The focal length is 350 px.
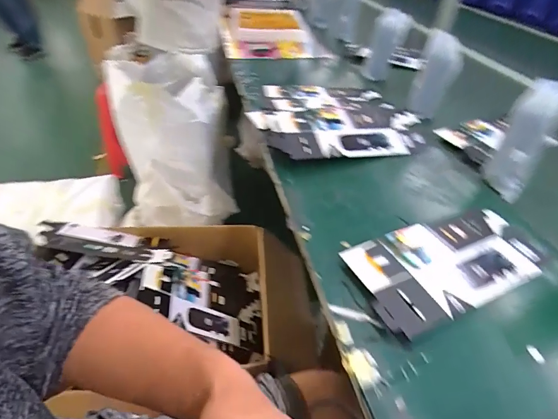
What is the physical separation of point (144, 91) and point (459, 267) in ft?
3.488

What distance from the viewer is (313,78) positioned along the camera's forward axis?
1.374m

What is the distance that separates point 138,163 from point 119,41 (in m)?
1.553

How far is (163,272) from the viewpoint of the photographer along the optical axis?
0.841m

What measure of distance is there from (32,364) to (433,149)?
823 millimetres

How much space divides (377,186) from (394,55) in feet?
2.348

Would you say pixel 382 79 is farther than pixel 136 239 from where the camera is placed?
Yes

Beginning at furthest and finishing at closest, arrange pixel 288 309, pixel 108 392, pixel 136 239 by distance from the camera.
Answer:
1. pixel 288 309
2. pixel 136 239
3. pixel 108 392

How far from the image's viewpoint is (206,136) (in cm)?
121.2

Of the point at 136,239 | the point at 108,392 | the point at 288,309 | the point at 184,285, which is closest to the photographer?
the point at 108,392

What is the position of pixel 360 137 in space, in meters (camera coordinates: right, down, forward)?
(0.177, -0.158, 0.770)

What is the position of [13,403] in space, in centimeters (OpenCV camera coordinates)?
(-19.0, 13.9, 25.0)

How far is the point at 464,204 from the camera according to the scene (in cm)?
79.0

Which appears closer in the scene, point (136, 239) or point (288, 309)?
point (136, 239)

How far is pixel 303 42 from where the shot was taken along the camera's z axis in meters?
1.479

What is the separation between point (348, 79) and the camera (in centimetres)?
127.7

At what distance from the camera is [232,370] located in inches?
10.60

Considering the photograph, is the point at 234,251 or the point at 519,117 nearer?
the point at 519,117

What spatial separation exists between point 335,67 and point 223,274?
2.911ft

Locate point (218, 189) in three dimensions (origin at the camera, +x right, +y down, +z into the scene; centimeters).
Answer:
(-24.0, -7.8, 138.8)

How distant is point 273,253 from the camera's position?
108.5 centimetres

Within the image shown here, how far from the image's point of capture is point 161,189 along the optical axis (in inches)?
49.38

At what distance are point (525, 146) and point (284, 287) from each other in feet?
2.472
